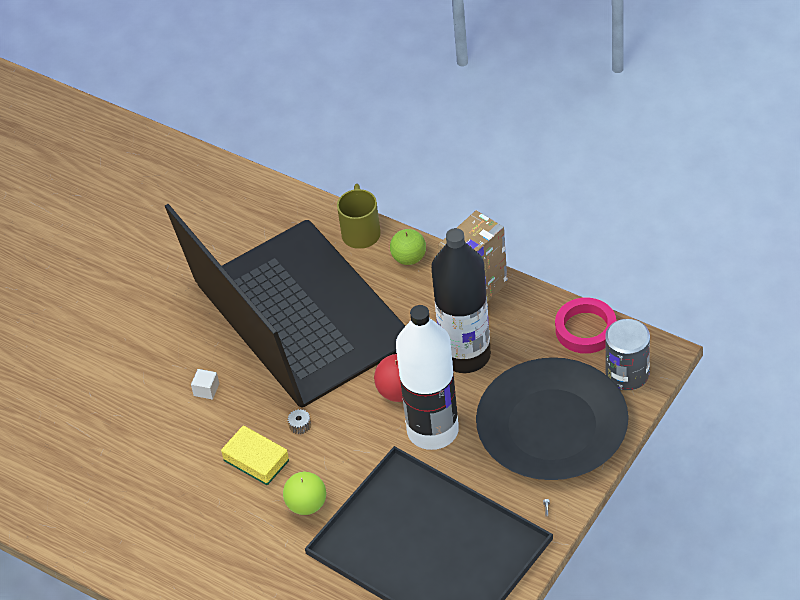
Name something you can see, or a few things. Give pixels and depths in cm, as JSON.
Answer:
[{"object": "block", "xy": [205, 384], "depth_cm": 370.8}, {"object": "plate", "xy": [552, 418], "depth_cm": 364.3}]

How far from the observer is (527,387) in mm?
3684

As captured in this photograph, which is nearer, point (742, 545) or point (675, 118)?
point (742, 545)

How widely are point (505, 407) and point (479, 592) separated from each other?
1.194 ft

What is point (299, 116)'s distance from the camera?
522.7 cm

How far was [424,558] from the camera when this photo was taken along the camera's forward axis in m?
3.486

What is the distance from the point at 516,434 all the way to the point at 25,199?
1.085m

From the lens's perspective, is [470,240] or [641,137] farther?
[641,137]

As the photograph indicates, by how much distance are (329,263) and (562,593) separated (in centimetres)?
89.8

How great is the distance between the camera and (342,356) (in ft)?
12.313

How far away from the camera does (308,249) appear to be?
391.7 cm

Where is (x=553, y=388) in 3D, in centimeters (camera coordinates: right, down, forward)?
(26.1, 15.1, 368.2)

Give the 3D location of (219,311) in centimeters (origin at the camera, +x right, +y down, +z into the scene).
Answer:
(-32.2, 2.0, 385.3)

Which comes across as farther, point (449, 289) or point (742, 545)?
point (742, 545)

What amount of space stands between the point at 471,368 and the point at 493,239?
0.739ft

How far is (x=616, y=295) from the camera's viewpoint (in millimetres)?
4793

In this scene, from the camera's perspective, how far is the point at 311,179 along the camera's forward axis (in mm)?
5091

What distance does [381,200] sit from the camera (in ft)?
16.504
